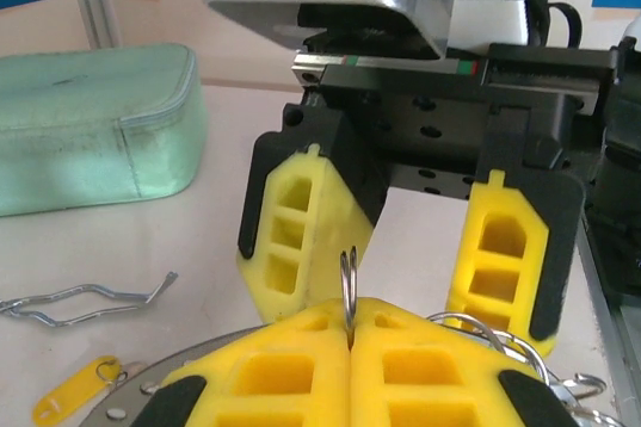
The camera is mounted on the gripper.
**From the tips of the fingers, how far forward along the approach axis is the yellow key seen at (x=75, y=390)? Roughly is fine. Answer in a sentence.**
Depth-wise, along the approach, the yellow key seen at (x=75, y=390) lies in front of the fingers by 0.11 metres.

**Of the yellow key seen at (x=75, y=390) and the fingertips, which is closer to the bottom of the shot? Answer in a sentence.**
The yellow key seen at (x=75, y=390) is nearer the bottom of the shot than the fingertips.

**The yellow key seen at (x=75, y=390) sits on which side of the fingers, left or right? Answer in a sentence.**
The yellow key seen at (x=75, y=390) lies to the gripper's left.

